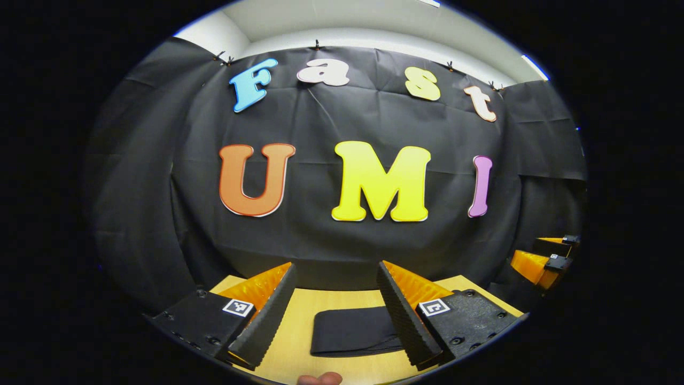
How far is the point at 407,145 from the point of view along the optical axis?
592 millimetres

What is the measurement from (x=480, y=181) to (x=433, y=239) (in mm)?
393

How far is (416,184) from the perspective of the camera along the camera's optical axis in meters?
0.589

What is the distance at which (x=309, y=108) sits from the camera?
1.952 ft

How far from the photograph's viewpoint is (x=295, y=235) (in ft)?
1.849

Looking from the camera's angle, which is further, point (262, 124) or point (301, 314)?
point (262, 124)

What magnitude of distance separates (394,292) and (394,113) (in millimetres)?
703

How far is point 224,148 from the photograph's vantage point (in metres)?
0.569

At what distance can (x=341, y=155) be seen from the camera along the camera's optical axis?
0.571 m

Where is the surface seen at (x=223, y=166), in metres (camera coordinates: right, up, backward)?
(-0.477, 0.137, -0.565)

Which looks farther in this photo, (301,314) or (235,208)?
(235,208)

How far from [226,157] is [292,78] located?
506mm

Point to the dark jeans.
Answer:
[356, 332]

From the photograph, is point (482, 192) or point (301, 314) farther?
point (482, 192)

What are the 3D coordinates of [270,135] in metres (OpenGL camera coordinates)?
(-0.277, 0.272, -0.590)

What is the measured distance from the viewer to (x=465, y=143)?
24.22 inches

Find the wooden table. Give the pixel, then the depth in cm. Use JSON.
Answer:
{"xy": [298, 310], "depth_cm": 43.4}

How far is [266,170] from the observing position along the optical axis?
57.4 centimetres

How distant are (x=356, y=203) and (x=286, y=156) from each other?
12.31 inches
